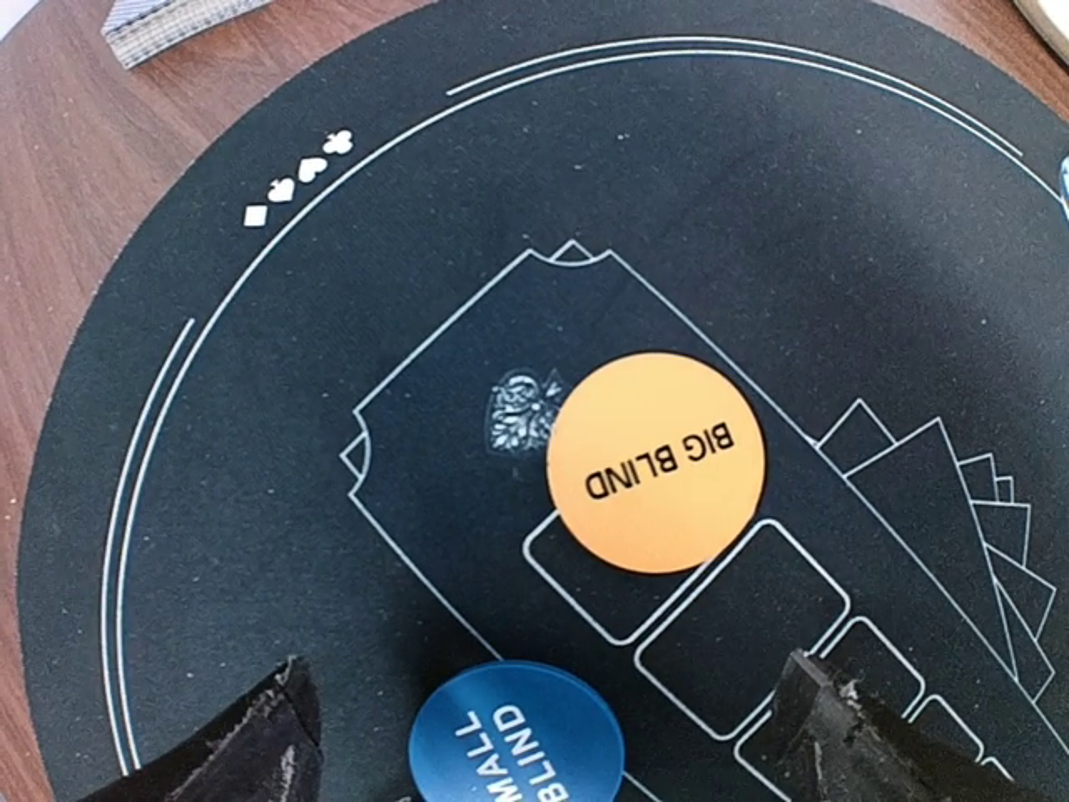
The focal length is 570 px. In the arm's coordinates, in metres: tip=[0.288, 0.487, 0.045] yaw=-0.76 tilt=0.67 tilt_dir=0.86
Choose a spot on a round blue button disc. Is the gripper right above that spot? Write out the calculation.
Round blue button disc: at (513, 730)
Spot straight below the gripper: (556, 674)
Offset right in the picture: about -0.010 m
Offset up in the picture: about -0.013 m
Picture right, in the arm's axes = (cos(yaw), sin(yaw)) = (cos(-0.76), sin(-0.76)) = (0.725, -0.689)
Picture up, in the arm's axes = (-sin(yaw), cos(yaw)) = (0.689, 0.725)
Move = offset right * picture right + offset up * picture up = -0.010 * (0.725, -0.689) + (-0.013) * (0.689, 0.725) = (-0.016, -0.003) m
New position = tip + move = (0.288, 0.487) + (-0.016, -0.003) = (0.272, 0.484) m
Distance to move = sqrt((-0.016)^2 + (-0.003)^2) = 0.016 m
Lined up (within 0.02 m)? 0.016 < 0.02, so yes
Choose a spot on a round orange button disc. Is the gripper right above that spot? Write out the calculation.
Round orange button disc: at (658, 441)
Spot straight below the gripper: (556, 674)
Offset right in the picture: about 0.024 m
Offset up in the picture: about 0.050 m
Picture right, in the arm's axes = (cos(yaw), sin(yaw)) = (cos(-0.76), sin(-0.76)) = (0.725, -0.689)
Picture up, in the arm's axes = (-sin(yaw), cos(yaw)) = (0.689, 0.725)
Move = offset right * picture right + offset up * picture up = 0.024 * (0.725, -0.689) + 0.050 * (0.689, 0.725) = (0.052, 0.020) m
New position = tip + move = (0.288, 0.487) + (0.052, 0.020) = (0.340, 0.507) m
Distance to move = sqrt(0.052^2 + 0.020^2) = 0.056 m
Lined up (within 0.02 m)? 0.056 >= 0.02, so no
